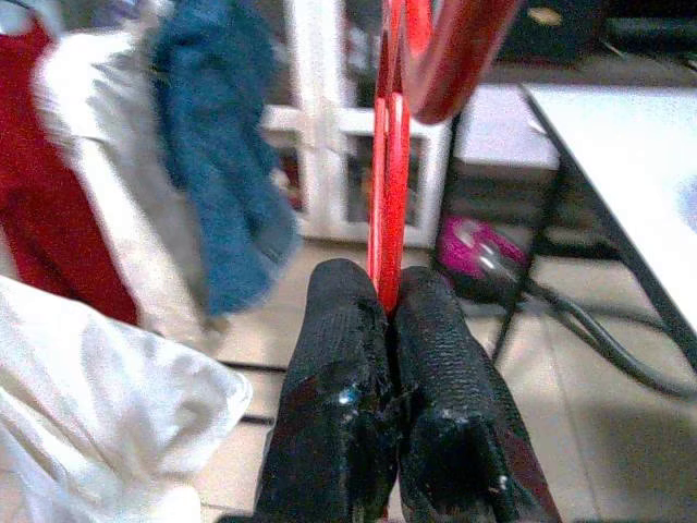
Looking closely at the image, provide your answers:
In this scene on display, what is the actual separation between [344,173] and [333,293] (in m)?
1.171

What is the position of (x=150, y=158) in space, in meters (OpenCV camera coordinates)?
(-0.251, -0.123, 0.570)

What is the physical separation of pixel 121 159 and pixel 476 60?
53.1 cm

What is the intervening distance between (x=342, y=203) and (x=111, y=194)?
0.836 meters

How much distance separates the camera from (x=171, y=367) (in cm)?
36.0

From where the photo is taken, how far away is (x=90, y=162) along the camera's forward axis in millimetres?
476

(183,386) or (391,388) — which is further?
(183,386)

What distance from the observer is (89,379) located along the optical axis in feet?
1.006

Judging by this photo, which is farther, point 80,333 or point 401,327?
point 80,333

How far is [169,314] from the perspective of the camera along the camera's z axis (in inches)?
22.41

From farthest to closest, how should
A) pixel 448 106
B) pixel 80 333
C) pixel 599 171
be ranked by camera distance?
pixel 599 171, pixel 80 333, pixel 448 106

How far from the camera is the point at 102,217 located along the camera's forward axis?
505 mm

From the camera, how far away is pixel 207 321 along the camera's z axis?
60.5cm

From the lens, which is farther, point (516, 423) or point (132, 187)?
point (132, 187)

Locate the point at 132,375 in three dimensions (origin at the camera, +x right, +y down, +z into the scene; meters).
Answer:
(-0.161, 0.092, 0.333)

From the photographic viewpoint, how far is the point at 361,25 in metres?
1.017

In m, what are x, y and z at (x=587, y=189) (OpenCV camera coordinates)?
(0.218, -0.058, 0.395)

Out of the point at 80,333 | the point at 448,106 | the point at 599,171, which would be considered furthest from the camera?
the point at 599,171

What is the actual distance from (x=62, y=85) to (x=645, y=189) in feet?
1.902

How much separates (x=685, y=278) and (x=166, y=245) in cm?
52.0

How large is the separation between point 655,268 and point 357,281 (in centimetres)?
30.0

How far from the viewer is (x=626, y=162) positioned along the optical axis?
1.388 feet

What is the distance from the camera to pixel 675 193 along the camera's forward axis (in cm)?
37.3
